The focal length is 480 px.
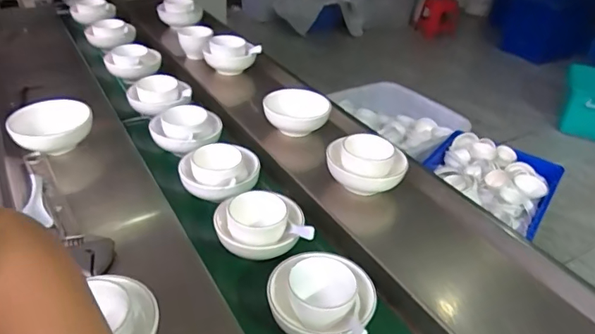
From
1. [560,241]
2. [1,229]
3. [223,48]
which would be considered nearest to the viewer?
[1,229]

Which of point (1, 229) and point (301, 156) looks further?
point (301, 156)

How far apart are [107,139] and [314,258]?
1.036m

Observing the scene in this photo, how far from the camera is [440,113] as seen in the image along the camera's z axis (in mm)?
2112

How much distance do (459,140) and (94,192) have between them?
1.308 meters

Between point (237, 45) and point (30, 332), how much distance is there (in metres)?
0.850

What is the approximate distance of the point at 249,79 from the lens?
3.433 ft

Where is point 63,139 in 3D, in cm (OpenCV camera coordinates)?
(-35.0, -4.2, 70.9)

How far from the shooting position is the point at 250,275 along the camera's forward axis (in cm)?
63.4

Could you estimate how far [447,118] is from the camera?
209.1 cm

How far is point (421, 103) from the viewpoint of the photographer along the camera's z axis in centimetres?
211.2

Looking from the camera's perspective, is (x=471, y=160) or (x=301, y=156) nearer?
(x=301, y=156)

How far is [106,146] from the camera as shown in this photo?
4.514ft

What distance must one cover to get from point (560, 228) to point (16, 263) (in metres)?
2.318

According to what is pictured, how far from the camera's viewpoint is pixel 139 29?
1.247m

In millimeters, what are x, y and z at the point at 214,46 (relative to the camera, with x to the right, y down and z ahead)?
(-176, -257, 1012)

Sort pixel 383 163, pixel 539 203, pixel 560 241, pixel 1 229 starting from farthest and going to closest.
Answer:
pixel 560 241 > pixel 539 203 > pixel 383 163 > pixel 1 229

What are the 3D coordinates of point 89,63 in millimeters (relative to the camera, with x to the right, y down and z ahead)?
(-515, -256, 1178)

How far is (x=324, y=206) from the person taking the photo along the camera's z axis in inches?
28.18

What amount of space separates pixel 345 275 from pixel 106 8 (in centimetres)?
108.6

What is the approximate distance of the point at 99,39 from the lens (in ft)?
3.823

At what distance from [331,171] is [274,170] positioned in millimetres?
172

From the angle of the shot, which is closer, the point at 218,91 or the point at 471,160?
the point at 218,91
